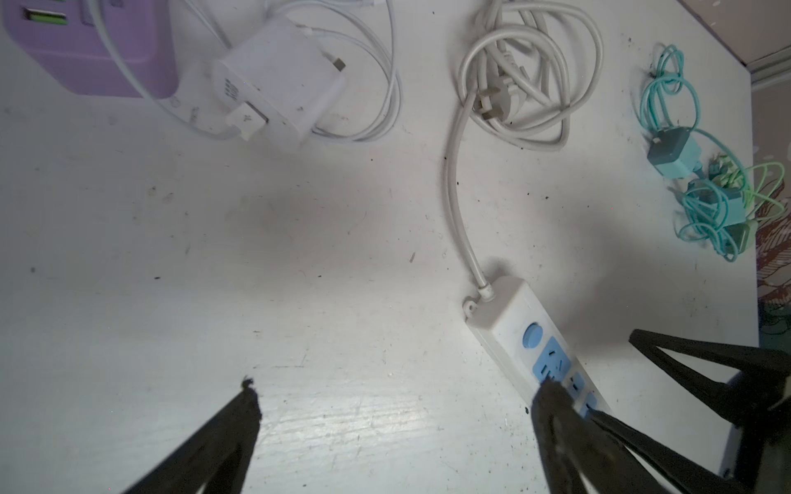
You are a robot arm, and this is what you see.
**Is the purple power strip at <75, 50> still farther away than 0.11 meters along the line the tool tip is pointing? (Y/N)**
N.

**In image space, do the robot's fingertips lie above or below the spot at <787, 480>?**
Above.

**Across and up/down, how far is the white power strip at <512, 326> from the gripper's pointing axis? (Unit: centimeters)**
9.0 centimeters right, 5.9 centimeters down.

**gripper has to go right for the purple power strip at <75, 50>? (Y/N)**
N.

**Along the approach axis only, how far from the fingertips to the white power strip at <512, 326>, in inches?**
~3.8 inches.

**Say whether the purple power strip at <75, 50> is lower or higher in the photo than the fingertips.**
Higher.

